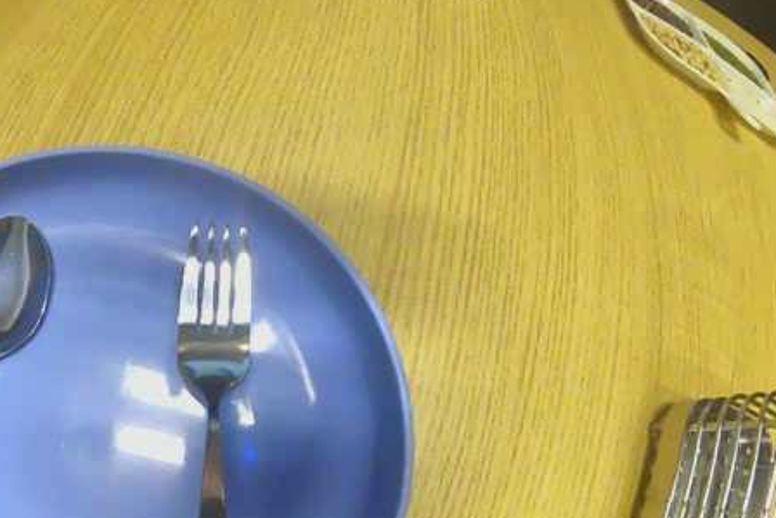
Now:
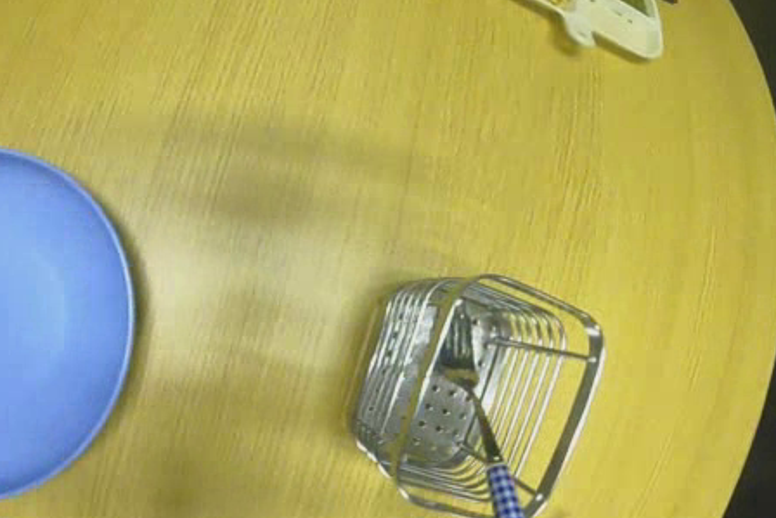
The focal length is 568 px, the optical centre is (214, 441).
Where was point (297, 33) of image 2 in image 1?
[513, 85]
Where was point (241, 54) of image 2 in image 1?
[462, 98]
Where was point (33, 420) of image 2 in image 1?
out of view
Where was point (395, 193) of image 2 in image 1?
[651, 290]
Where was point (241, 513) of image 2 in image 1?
out of view
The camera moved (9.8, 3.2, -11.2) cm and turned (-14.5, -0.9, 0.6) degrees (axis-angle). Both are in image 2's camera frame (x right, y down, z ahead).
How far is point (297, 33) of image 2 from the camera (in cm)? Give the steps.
Same point in image 1: (513, 85)
Lens distortion: too large to triangulate
Estimated depth: about 24.8 cm
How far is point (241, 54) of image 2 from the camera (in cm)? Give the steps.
Same point in image 1: (462, 98)
Lens distortion: too large to triangulate
Estimated depth: about 25.4 cm
